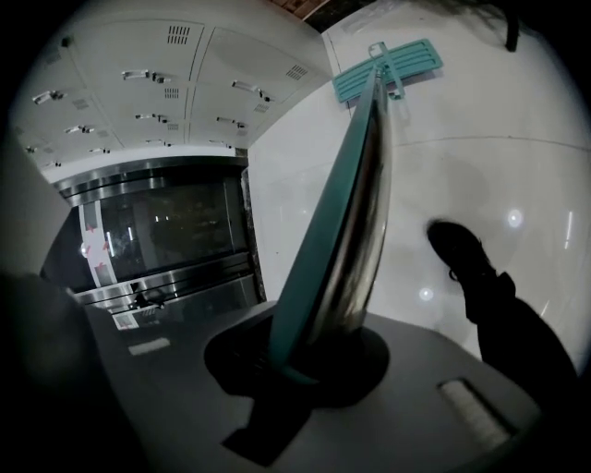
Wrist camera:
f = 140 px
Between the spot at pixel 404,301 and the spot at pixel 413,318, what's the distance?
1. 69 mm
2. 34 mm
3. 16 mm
1. 69 mm
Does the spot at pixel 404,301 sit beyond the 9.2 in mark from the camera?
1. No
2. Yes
2. Yes
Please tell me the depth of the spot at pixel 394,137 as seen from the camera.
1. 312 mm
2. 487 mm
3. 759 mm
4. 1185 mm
1. 312 mm
